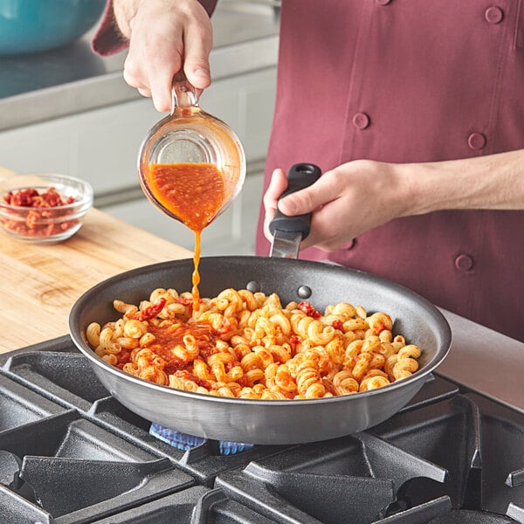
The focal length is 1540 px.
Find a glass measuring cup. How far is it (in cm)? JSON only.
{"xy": [190, 161], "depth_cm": 131.8}
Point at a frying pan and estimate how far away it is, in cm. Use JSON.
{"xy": [265, 411], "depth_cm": 109.3}
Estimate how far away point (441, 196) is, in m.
1.44
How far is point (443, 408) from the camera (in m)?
1.22
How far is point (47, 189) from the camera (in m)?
1.62
